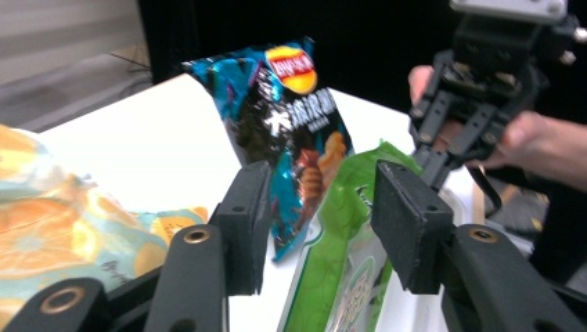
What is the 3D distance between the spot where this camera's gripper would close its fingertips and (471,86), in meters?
0.169

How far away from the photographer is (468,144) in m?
0.192

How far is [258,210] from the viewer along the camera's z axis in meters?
0.079

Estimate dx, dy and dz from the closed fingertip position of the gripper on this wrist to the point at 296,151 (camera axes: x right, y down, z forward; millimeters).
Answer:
(-7, -21, 166)

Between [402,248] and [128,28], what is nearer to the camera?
[402,248]

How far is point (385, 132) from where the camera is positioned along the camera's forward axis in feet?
1.718

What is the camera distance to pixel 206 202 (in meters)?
0.347

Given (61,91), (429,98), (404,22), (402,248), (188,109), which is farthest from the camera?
(61,91)

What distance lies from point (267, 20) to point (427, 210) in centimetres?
136.7

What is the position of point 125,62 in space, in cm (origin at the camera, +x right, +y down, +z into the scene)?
(-111.9, -68.4, 197.8)

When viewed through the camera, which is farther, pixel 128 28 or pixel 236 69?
pixel 128 28

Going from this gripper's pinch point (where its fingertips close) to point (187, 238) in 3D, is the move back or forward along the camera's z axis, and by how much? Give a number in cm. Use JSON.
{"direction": "back", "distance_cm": 4.5}

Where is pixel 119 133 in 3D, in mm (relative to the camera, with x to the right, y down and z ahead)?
(-245, -46, 420)

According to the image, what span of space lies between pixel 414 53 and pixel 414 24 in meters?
0.099

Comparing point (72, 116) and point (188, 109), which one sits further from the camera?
point (72, 116)

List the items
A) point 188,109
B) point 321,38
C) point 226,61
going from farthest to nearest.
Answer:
point 321,38 → point 188,109 → point 226,61

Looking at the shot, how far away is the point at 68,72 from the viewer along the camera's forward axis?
1.781m

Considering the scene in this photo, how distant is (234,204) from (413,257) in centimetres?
4.7

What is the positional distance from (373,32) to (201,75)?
40.56 inches

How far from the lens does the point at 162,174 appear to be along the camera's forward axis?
1.210ft

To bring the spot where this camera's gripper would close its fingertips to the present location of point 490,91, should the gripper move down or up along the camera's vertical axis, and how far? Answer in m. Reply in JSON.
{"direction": "up", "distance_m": 0.060}

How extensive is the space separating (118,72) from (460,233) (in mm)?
2232

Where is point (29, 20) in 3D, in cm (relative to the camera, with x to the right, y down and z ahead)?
(-106.0, -58.6, 119.9)

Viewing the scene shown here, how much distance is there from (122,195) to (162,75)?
131.1cm

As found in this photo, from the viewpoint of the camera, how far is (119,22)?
1.571 meters

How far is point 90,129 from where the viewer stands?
418 millimetres

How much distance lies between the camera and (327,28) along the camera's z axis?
1.187 metres
